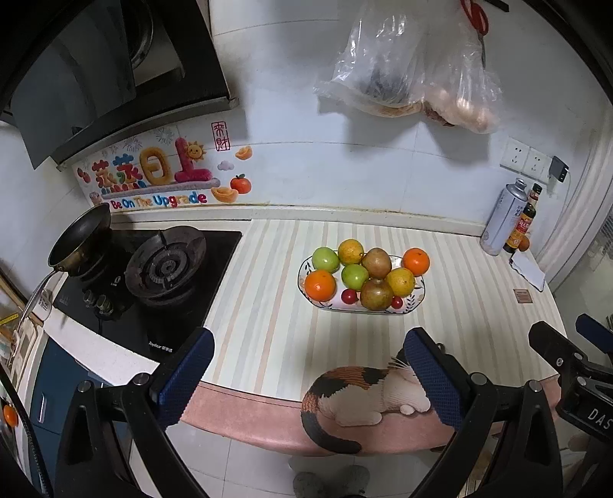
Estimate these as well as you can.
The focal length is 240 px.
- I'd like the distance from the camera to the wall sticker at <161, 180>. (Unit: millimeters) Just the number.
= 609
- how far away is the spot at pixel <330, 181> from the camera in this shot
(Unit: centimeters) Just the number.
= 57.8
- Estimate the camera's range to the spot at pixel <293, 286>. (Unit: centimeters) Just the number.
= 51.7
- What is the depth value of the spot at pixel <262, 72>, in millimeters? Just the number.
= 375
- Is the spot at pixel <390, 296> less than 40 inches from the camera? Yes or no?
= yes
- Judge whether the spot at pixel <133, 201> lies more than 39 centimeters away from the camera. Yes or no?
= yes
